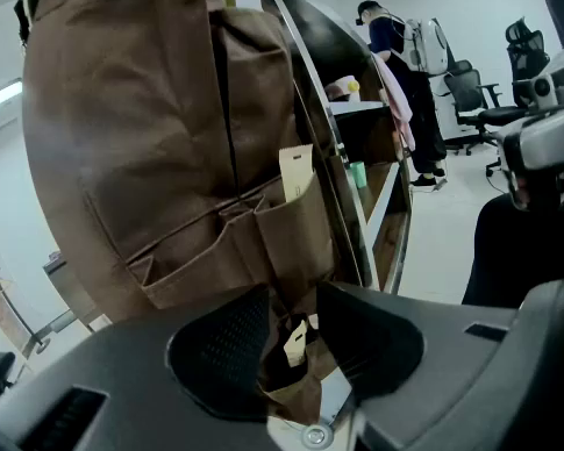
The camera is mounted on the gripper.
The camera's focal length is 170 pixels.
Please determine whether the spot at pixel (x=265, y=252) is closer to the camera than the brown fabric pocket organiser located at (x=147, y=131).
nope
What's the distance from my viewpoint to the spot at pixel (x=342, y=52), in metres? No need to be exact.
0.44 metres
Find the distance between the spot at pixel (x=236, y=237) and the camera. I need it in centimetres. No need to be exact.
16 centimetres
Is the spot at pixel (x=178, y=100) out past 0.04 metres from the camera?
yep
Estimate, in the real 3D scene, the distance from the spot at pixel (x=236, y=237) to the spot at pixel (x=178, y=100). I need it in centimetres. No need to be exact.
12 centimetres
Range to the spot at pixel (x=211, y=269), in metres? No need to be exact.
0.13 metres
